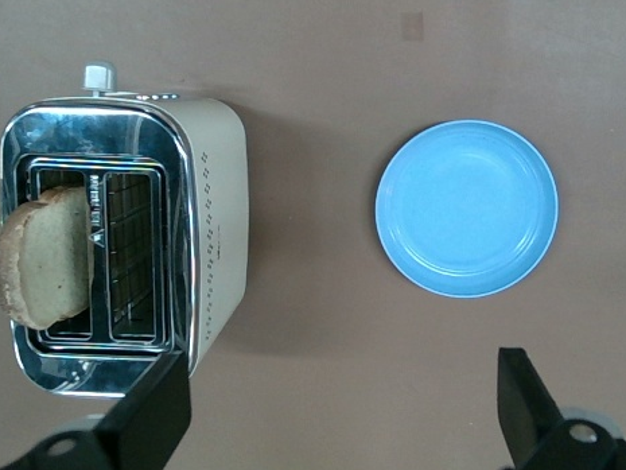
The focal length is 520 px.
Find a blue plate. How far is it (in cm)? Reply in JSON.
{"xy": [466, 199], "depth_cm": 58.4}
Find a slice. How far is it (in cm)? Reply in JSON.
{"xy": [42, 247], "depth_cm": 38.7}
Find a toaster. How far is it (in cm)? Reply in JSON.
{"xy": [158, 159], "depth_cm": 39.8}
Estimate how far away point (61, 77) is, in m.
0.570
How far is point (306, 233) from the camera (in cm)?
59.6
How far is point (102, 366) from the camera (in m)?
0.427
